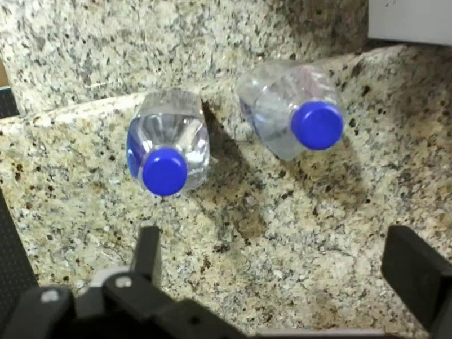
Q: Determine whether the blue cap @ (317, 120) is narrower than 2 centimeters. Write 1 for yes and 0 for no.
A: 0
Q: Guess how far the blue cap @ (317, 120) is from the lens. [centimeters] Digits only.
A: 26.0
